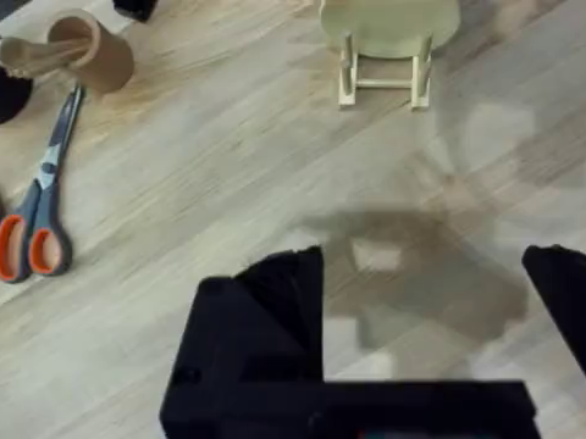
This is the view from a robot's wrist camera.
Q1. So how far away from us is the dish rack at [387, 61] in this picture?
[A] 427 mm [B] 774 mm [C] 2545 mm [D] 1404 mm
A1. [A] 427 mm

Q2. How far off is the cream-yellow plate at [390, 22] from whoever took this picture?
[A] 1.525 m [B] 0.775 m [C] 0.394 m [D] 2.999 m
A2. [C] 0.394 m

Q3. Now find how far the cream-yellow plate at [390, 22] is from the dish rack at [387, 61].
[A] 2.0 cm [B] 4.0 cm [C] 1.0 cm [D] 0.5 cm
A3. [B] 4.0 cm

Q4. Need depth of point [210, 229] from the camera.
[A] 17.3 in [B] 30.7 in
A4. [A] 17.3 in

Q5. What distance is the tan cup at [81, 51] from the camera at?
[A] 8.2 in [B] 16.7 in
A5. [B] 16.7 in

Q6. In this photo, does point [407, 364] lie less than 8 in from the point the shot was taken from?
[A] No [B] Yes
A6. [A] No

